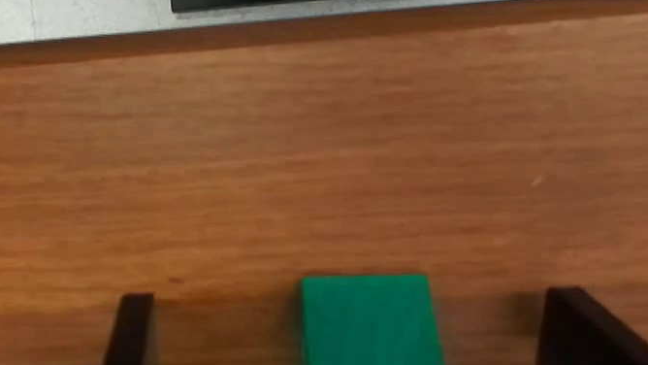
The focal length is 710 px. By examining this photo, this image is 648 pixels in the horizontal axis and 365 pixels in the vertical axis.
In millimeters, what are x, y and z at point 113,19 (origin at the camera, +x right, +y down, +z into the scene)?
(-262, -202, 874)

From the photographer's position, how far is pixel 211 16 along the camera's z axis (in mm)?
883

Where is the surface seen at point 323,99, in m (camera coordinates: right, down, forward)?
(-0.001, -0.019, 0.169)

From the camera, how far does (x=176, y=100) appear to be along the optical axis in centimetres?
16.8

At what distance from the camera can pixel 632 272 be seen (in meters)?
0.176

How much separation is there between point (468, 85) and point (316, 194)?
0.042m

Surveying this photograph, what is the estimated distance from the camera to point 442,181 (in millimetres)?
172

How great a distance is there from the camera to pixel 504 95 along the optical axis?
0.171m

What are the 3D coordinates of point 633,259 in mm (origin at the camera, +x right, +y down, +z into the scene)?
(71, 18, 176)

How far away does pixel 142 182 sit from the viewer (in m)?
0.169

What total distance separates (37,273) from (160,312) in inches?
1.28

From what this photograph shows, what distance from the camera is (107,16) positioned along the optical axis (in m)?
0.873

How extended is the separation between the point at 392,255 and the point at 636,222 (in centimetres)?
5.6

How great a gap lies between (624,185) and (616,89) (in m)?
0.022

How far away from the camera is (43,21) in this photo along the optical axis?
0.869 m

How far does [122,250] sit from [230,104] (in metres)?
0.044

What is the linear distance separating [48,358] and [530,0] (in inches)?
5.72

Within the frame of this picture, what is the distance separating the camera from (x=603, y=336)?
141 millimetres
